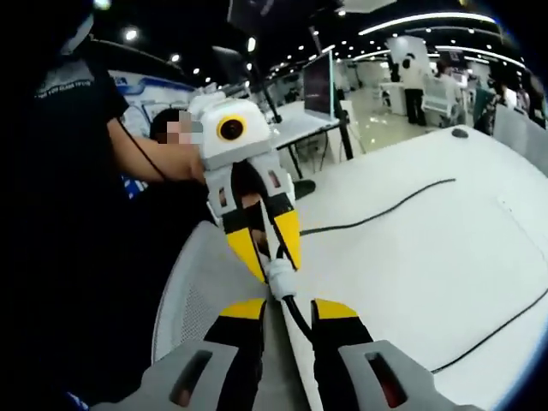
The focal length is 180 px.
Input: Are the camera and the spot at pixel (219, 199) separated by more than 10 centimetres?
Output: yes
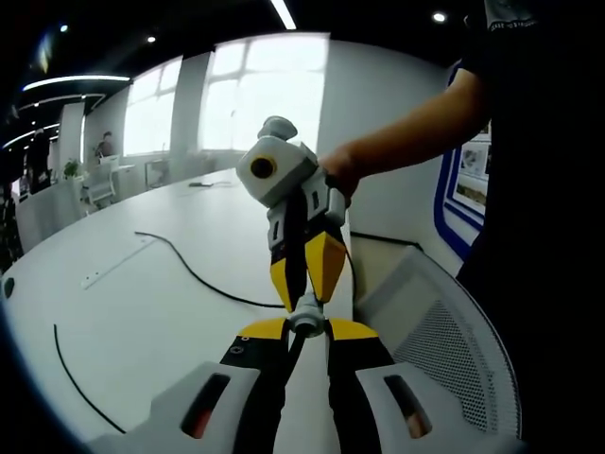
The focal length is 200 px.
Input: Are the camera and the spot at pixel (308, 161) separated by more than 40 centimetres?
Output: no
